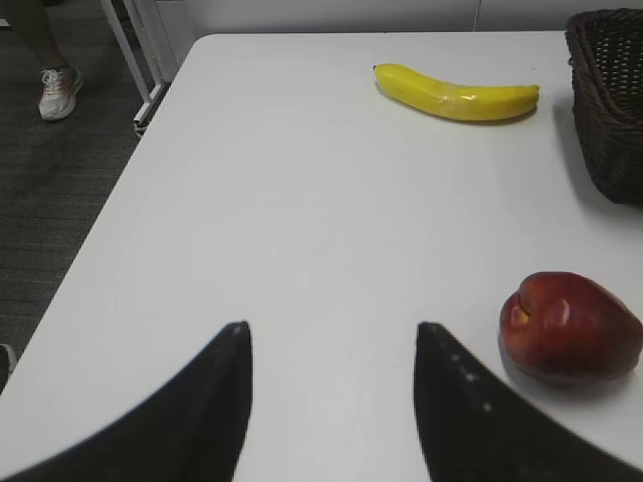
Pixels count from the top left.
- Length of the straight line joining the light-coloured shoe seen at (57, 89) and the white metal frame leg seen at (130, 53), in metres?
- roughly 0.54 metres
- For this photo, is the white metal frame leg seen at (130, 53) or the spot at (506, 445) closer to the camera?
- the spot at (506, 445)
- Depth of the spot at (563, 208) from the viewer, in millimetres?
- roughly 417 millimetres
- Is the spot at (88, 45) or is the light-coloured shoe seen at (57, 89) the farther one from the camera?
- the spot at (88, 45)
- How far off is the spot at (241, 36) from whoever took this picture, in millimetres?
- roughly 650 millimetres
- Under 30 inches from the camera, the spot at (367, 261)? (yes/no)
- yes
